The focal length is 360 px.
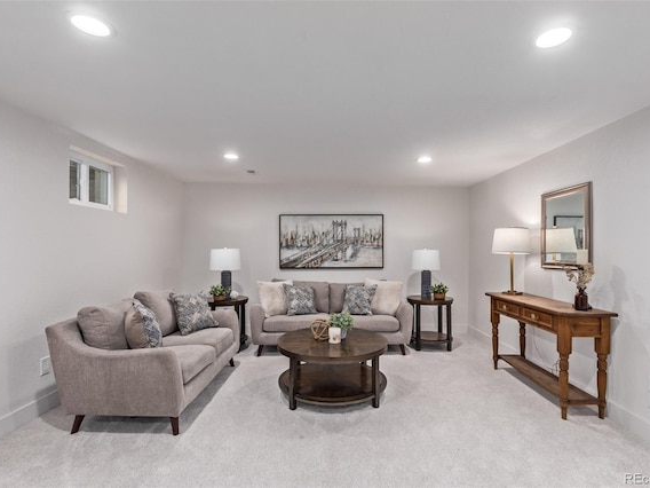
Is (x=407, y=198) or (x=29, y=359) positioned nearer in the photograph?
(x=29, y=359)

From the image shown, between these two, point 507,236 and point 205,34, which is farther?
point 507,236

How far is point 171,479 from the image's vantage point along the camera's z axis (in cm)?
210

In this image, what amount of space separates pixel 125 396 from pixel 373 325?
2.79m

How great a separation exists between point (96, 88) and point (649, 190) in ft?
12.7

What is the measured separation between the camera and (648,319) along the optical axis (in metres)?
2.56

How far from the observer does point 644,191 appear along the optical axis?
2591 millimetres

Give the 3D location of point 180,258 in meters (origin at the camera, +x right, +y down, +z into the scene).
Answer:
(-2.22, 0.22, 5.62)

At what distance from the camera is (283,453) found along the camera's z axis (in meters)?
2.36

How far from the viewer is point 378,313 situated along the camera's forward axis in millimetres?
4827

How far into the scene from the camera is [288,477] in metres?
2.11

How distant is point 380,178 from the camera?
5091 mm

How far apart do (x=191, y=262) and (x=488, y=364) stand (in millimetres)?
4389

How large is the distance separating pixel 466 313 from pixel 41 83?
18.9 feet

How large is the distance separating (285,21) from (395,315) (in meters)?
3.84

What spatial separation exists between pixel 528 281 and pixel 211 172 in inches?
163

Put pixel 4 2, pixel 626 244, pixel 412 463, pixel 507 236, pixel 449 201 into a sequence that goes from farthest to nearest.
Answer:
pixel 449 201, pixel 507 236, pixel 626 244, pixel 412 463, pixel 4 2

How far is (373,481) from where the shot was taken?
2054 mm

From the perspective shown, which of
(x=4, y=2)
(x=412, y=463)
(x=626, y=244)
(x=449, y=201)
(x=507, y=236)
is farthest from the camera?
(x=449, y=201)

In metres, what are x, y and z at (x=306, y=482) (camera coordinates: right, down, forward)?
(-0.11, 1.35, 2.06)

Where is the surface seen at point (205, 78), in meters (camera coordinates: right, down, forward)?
(-0.72, -1.00, 2.21)

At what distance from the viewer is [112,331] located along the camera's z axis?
2.84 meters

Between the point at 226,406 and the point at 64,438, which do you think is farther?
the point at 226,406
